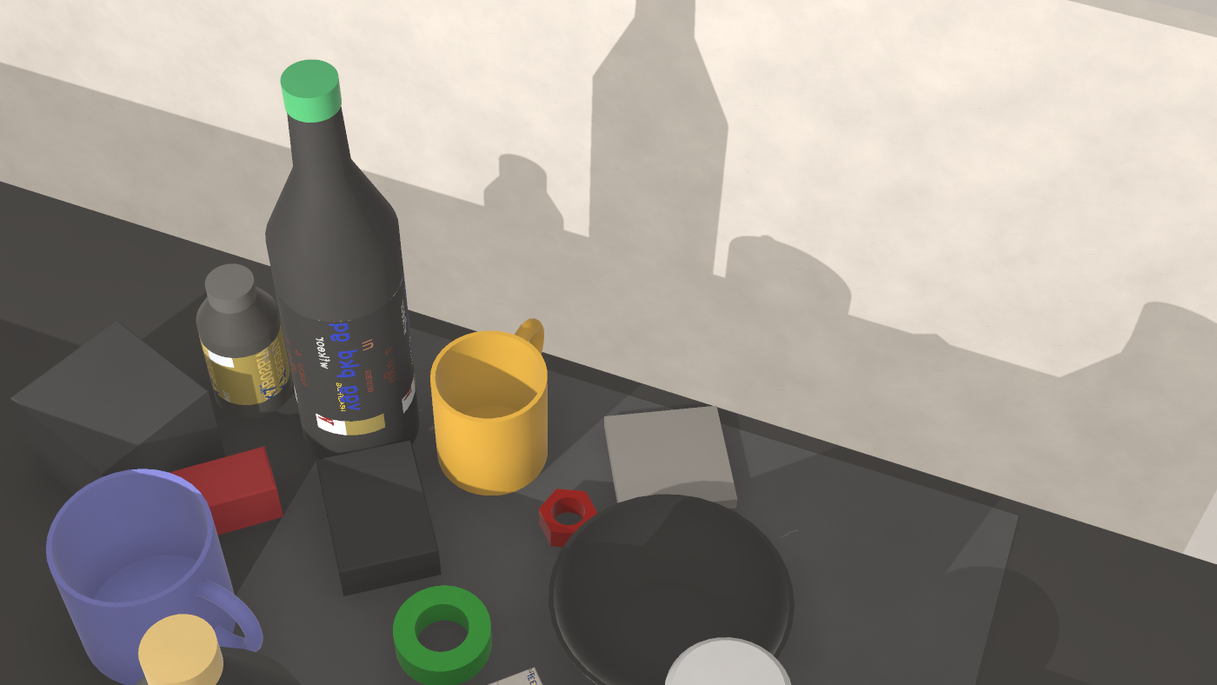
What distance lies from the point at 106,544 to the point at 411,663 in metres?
0.198

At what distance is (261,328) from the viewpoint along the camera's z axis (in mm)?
1052

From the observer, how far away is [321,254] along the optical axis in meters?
0.929

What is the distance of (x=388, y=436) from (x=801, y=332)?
482mm

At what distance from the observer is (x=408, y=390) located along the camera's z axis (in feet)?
3.463

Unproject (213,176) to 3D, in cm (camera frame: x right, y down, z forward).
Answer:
(-37.0, -15.6, 157.3)

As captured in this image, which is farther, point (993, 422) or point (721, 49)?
point (993, 422)

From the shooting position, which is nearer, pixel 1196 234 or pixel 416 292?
pixel 1196 234

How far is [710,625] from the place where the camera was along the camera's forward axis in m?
1.010

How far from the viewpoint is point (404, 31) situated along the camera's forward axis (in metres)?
1.340

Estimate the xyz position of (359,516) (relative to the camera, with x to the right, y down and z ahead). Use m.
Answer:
(-0.152, 0.106, 1.024)

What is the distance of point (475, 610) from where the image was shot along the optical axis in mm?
996

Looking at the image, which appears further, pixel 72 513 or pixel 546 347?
pixel 546 347

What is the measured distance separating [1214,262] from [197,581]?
0.745m

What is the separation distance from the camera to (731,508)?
106.9 centimetres

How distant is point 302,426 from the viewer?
108.9 cm

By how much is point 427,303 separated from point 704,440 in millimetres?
568
